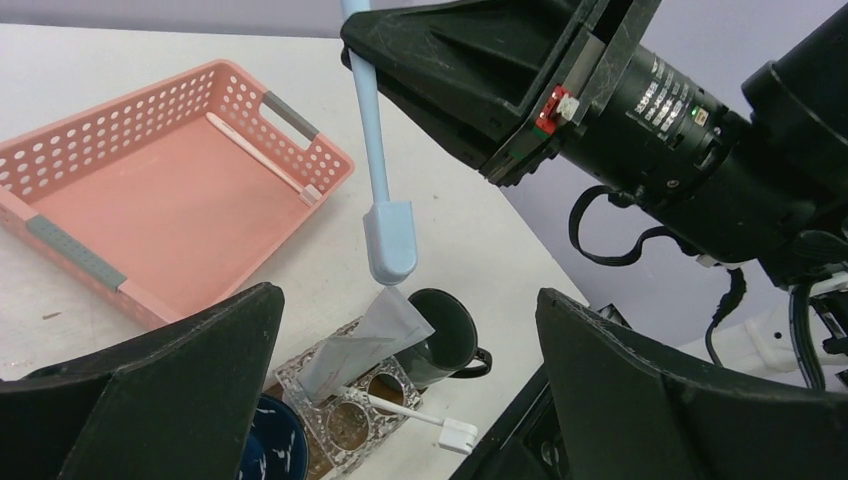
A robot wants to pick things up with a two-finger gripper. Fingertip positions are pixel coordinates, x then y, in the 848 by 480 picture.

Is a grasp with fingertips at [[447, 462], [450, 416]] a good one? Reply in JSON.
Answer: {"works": true}

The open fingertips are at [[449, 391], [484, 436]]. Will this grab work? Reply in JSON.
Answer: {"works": false, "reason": "misses"}

